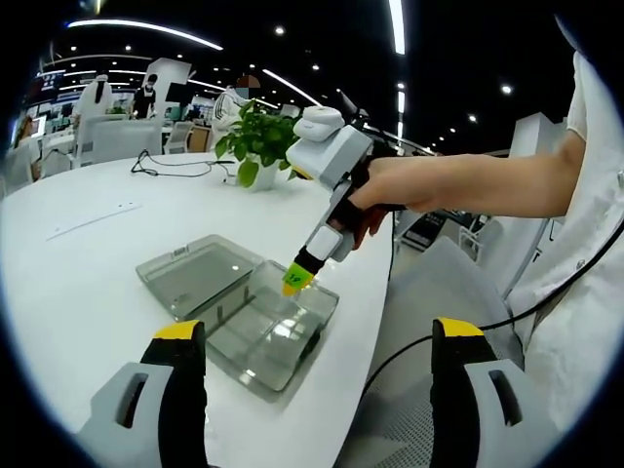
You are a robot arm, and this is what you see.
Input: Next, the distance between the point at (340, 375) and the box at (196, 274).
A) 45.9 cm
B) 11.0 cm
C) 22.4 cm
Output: C
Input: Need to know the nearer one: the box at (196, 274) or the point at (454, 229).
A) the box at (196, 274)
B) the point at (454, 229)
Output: A
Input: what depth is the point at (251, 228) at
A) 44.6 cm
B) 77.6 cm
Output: A
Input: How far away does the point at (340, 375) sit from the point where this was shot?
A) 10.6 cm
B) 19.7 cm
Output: B
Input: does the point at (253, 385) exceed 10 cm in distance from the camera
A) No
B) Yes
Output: B
